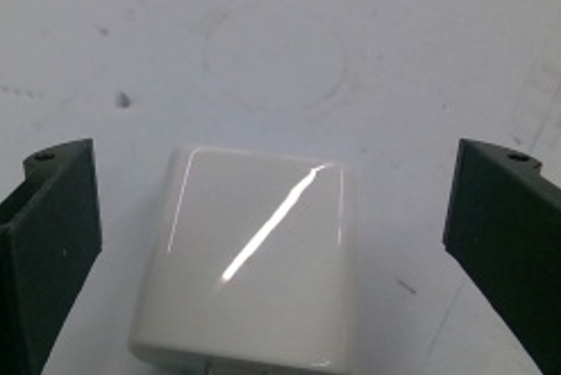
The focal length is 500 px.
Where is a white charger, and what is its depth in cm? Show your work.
Location: (248, 305)
Endpoints: (144, 292), (353, 292)
Size in the image = 353 - 144 = 209 px
Real size: about 4.4 cm
Distance from the camera = focal length * real size / size in the image = 500 * 4.4 / 209 = 10.5 cm
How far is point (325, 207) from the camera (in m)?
0.114
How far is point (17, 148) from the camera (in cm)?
15.1
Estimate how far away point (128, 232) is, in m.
0.138
